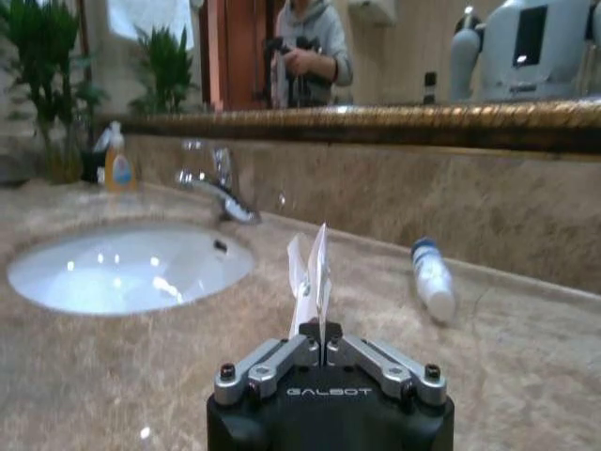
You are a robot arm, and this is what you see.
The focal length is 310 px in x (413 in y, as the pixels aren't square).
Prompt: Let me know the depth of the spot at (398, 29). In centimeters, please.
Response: 273.5 centimeters

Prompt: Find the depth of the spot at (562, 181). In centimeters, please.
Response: 38.5 centimeters

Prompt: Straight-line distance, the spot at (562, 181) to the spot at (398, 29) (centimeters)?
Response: 274.8 centimeters

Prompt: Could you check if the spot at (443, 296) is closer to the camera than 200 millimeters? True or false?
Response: false

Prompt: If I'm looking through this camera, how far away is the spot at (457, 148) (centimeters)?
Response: 45.3 centimeters

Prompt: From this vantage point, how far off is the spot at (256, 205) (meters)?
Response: 0.733 meters

